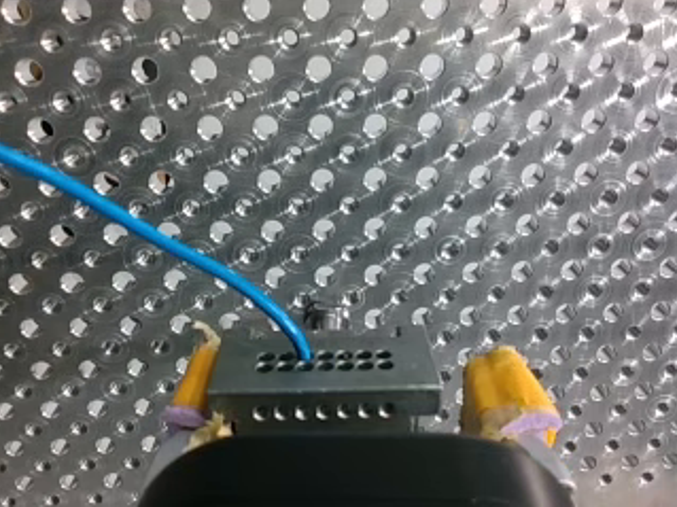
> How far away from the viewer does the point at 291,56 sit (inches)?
Looks like 8.8 in.
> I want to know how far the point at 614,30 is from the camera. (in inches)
Around 8.7 in.
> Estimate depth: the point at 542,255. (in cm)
Maybe 25.2 cm.
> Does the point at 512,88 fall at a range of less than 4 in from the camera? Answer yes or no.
no
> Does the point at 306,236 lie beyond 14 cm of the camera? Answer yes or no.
yes
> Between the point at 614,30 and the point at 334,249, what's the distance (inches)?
I get 4.9 in.
